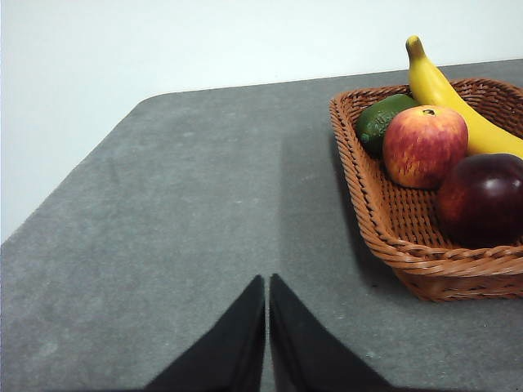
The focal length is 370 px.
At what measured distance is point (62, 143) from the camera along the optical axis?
0.781 metres

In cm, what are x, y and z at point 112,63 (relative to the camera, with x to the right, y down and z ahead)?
(-29.0, -24.9, 69.6)

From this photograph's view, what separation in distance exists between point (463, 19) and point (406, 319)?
1.997ft

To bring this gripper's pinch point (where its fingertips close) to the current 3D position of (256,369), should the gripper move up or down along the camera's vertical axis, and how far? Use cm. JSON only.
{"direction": "down", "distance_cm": 1.7}

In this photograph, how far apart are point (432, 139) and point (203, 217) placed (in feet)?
0.707

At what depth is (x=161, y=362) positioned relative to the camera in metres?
0.235

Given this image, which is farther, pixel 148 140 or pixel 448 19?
pixel 448 19

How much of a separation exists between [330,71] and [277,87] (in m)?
0.104

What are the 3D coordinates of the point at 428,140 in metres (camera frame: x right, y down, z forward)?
(0.132, -0.046, 0.305)

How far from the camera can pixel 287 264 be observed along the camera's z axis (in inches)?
11.63

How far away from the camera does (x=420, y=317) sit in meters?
0.241

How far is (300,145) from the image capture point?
474 millimetres

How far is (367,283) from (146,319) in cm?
16.0

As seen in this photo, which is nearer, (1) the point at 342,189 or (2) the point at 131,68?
(1) the point at 342,189

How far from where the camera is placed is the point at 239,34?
66.4 cm

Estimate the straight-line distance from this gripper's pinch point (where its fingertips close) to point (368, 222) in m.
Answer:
0.127

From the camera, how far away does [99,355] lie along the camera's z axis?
24.4cm

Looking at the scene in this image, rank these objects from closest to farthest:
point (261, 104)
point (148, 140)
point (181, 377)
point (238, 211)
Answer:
point (181, 377), point (238, 211), point (148, 140), point (261, 104)

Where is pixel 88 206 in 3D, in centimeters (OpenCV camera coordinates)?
(-19.2, 1.0, 40.1)

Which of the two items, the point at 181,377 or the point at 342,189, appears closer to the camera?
the point at 181,377

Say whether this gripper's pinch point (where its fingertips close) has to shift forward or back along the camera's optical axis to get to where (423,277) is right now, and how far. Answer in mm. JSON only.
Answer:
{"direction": "forward", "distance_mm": 102}

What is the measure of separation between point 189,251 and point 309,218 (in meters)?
0.112

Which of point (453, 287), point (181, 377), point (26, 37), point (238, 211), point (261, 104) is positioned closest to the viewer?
point (181, 377)

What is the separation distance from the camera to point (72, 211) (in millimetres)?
394

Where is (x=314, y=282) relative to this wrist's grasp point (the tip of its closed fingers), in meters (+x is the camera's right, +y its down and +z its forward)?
(0.034, 0.035, 0.153)

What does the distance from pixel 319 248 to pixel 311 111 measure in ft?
1.043

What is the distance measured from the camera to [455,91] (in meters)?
0.420
